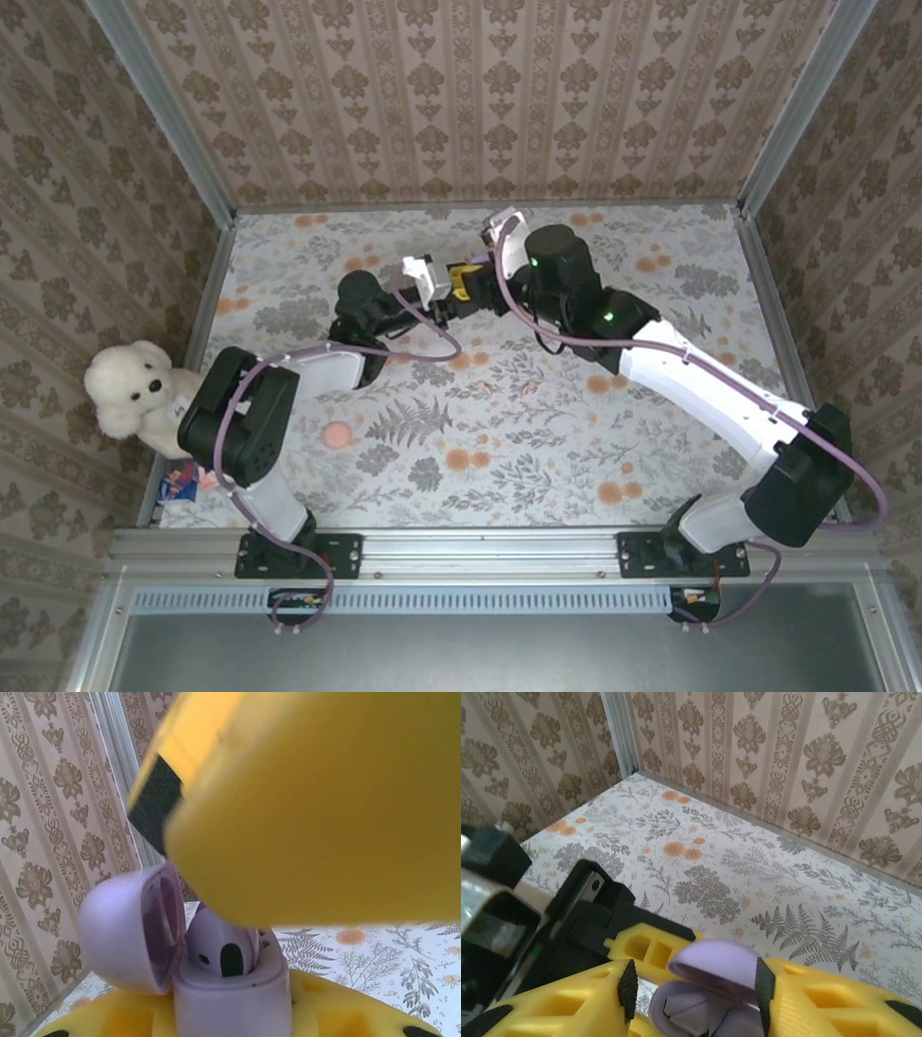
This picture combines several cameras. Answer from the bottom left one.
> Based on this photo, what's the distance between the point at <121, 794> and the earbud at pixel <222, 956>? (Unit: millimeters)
753 mm
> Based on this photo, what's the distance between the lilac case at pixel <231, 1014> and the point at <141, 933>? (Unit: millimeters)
18 mm
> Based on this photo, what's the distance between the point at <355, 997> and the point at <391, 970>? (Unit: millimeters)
434 mm
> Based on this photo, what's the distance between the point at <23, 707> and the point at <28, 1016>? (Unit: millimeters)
460 mm
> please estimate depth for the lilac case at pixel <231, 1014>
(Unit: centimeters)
5.4 cm
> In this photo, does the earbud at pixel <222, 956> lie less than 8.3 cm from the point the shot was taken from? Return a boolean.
true
